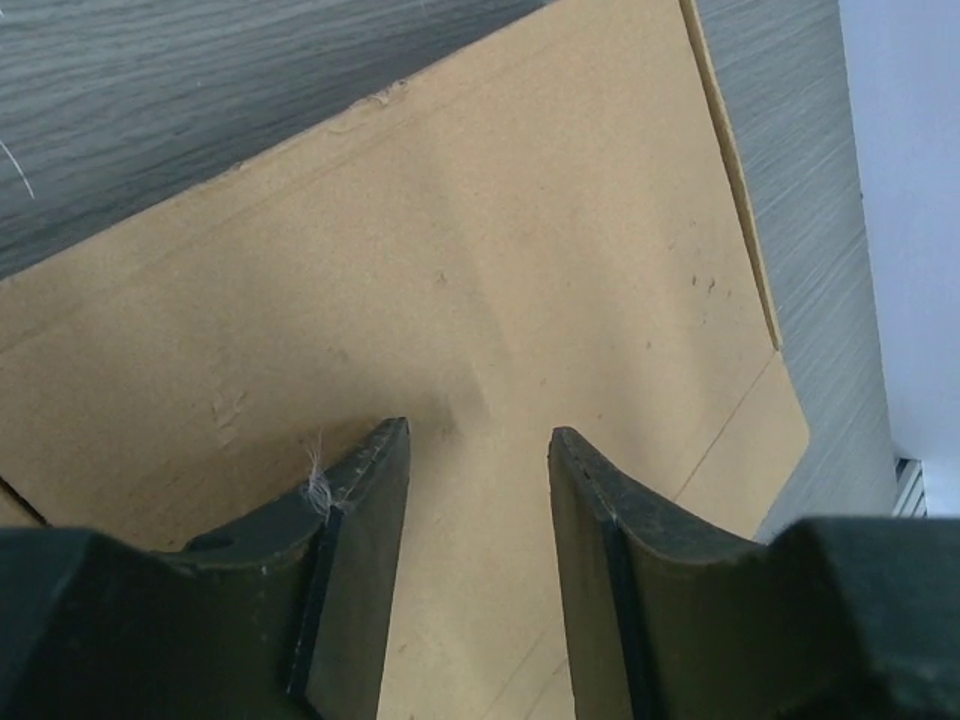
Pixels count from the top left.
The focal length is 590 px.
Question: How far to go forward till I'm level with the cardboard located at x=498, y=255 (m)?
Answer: approx. 0.053 m

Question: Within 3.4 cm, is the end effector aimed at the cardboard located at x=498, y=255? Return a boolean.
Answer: true

